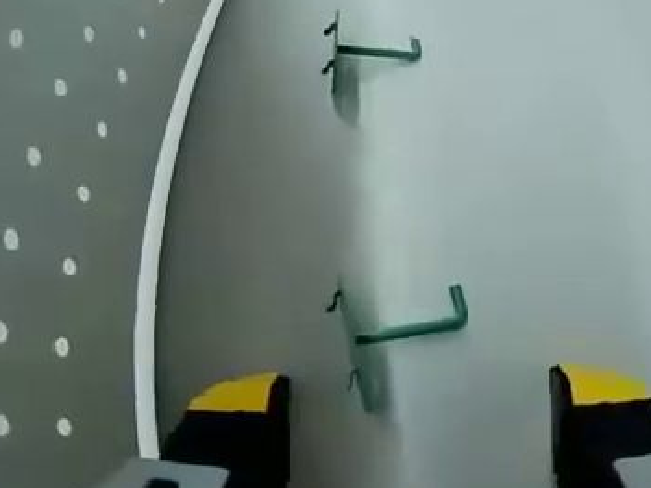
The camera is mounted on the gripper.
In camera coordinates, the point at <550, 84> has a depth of 5.7 in.
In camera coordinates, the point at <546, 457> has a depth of 4.1 in.
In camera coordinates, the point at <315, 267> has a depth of 5.7 in.
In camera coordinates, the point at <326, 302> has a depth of 5.5 in.
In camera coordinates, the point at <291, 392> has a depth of 5.1 in.
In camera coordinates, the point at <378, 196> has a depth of 5.8 in.
